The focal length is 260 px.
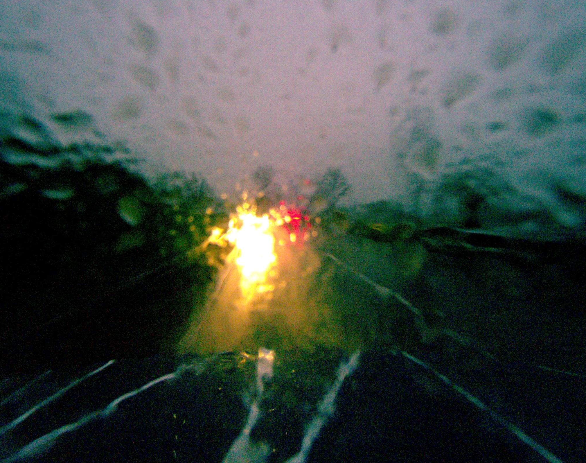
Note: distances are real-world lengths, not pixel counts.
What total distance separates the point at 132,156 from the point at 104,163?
19.5m

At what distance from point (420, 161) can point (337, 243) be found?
24.9ft

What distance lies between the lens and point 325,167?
30878 mm

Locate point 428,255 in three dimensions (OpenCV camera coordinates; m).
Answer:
(4.88, 0.86, 10.21)

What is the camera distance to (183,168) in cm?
6055

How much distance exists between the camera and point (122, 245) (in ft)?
32.3

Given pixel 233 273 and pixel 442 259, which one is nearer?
pixel 233 273

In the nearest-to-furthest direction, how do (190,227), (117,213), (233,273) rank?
(233,273) → (117,213) → (190,227)

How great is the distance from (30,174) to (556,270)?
63.0 feet

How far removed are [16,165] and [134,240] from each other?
698 cm

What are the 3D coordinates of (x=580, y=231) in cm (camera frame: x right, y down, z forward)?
(1904, -4, 1948)

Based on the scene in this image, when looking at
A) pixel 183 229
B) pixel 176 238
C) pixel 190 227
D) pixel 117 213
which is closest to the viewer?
pixel 117 213

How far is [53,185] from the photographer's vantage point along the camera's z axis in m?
9.85

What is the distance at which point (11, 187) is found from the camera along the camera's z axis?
7.75 metres

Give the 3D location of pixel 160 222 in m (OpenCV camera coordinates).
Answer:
(-8.41, -0.53, 16.04)

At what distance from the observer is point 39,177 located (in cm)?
964

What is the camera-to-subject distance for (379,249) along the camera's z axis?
11.3 m

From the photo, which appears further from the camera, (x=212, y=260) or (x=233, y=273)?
(x=212, y=260)

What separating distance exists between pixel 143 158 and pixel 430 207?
37010 millimetres

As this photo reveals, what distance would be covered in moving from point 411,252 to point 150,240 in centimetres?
1160

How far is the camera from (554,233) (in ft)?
64.6

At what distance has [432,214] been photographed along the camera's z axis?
39.7ft

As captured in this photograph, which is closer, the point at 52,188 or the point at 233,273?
the point at 233,273
